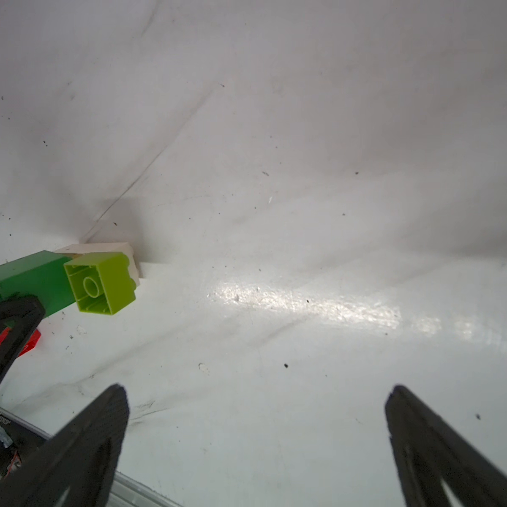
Prompt: Still short of the lime-green plastic cube at x=102, y=286 after the jaws advance 10 cm straight ahead? (Y/N)
Response: N

Prompt: Is my end effector aligned on the lime-green plastic cube at x=102, y=286 inside 4 cm? (Y/N)
Response: N

